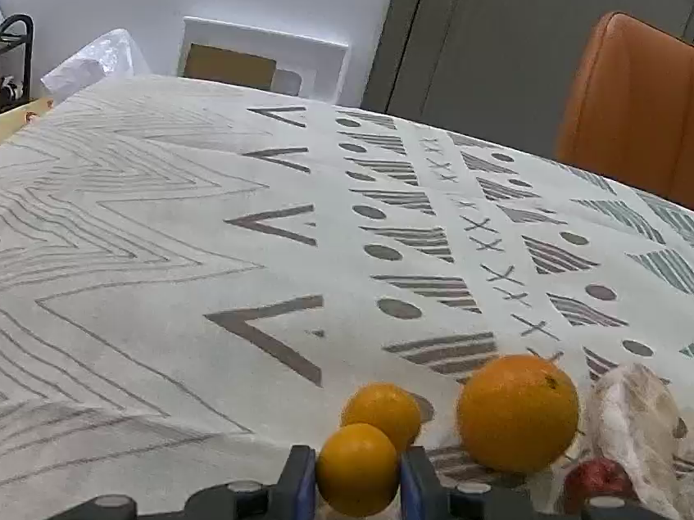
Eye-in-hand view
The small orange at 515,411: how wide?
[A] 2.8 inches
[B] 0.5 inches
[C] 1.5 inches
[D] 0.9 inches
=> [C]
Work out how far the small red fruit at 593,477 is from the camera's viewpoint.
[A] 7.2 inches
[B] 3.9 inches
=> [A]
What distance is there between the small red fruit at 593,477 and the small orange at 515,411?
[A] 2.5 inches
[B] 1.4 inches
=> [B]
